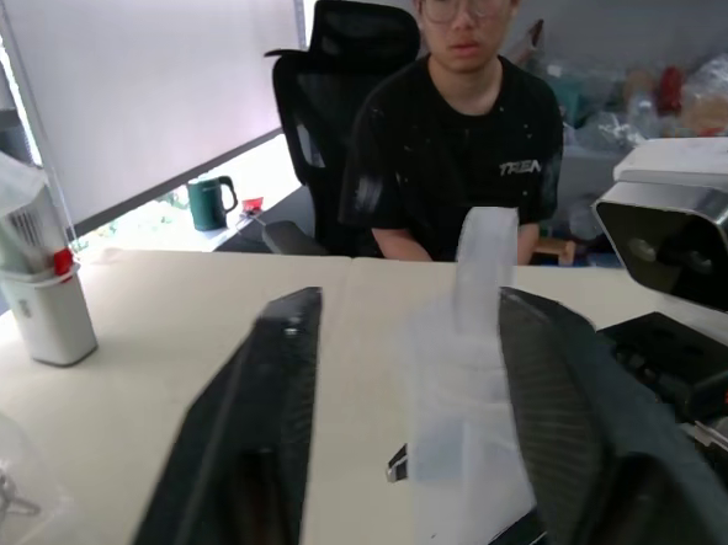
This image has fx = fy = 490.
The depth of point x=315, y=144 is 1238 mm.
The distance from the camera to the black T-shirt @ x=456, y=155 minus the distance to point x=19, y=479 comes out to 614 mm.
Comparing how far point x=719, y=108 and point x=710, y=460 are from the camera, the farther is point x=719, y=108.
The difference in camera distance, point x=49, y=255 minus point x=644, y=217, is 297 mm.
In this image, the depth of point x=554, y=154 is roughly 1001 mm.
